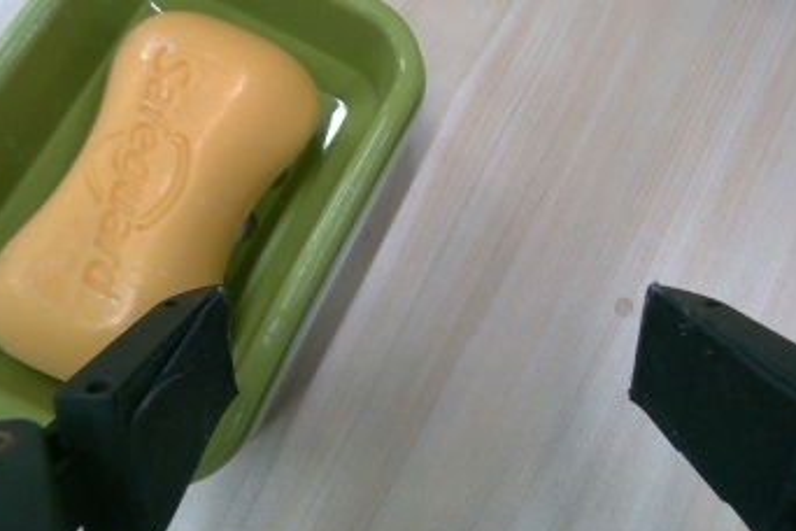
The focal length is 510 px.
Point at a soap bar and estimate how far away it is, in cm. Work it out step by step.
Location: (143, 185)
Edges: (48, 374), (249, 33)
Span in the image = √((249 − 48)² + (374 − 33)²) = 396 px
True span ≈ 8.9 cm
Depth = focal length × true span / span in the image = 510 × 8.9 / 396 = 11.5 cm
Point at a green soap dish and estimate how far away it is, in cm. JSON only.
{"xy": [378, 129], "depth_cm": 12.2}
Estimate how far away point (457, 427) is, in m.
0.147
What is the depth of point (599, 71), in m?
0.172
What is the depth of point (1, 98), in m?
0.114
